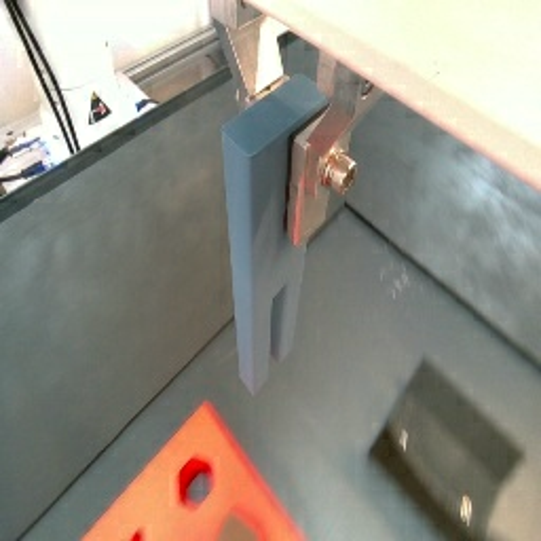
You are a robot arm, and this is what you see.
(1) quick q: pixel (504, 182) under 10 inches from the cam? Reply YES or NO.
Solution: NO
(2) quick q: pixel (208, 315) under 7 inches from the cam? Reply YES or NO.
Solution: NO
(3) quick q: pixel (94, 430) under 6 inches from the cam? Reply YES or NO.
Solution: NO
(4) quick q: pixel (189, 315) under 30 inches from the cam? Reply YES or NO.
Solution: YES
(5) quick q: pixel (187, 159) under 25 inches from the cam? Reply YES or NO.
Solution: YES
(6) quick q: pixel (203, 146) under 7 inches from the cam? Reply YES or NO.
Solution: NO
